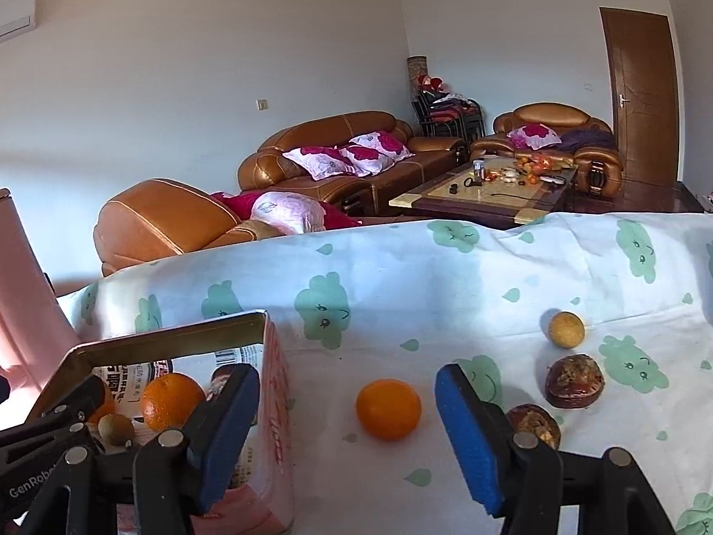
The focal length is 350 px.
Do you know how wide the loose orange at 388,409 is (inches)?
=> 1.5 in
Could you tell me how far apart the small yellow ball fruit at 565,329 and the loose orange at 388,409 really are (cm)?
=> 14.3 cm
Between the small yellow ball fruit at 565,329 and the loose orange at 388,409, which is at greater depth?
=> the small yellow ball fruit
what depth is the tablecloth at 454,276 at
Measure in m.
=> 0.257 m
